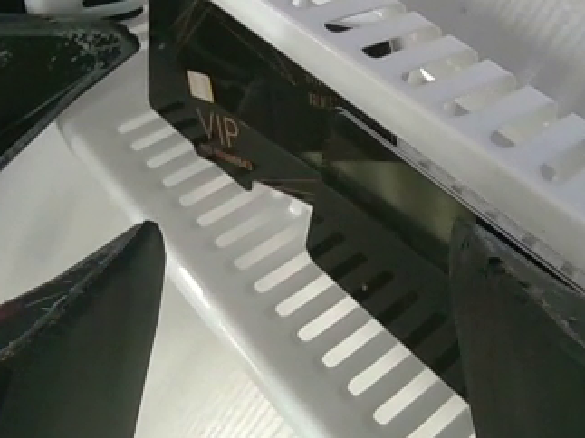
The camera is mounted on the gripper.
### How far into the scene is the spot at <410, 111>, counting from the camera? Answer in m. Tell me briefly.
The camera is separated from the spot at <410, 111> by 0.114 metres.

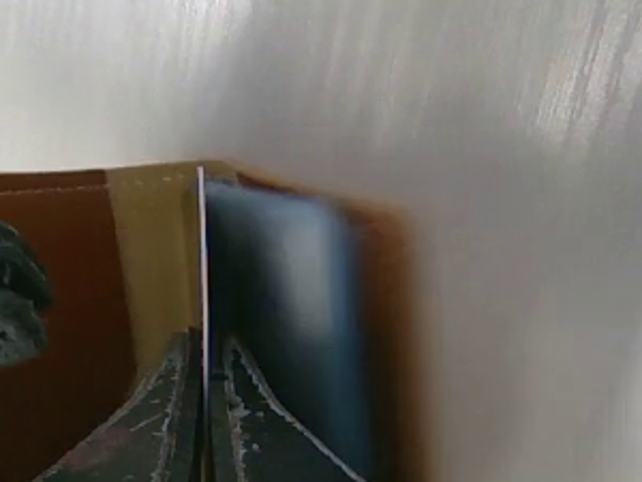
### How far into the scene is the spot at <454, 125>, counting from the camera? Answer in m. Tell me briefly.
The camera is separated from the spot at <454, 125> by 0.147 metres.

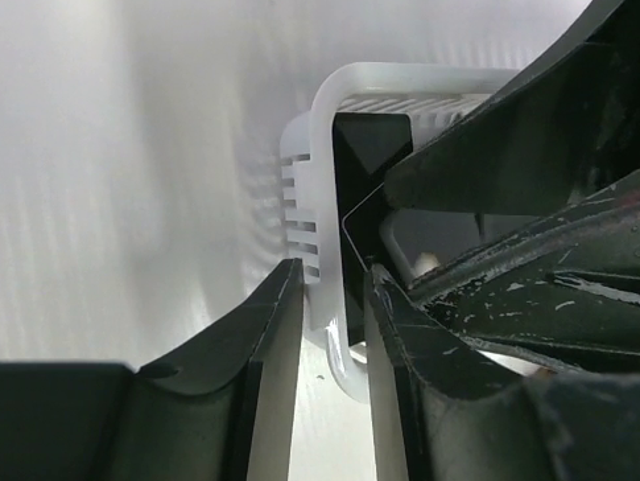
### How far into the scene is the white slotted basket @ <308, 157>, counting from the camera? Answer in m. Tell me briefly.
The camera is separated from the white slotted basket @ <308, 157> by 0.164 metres.

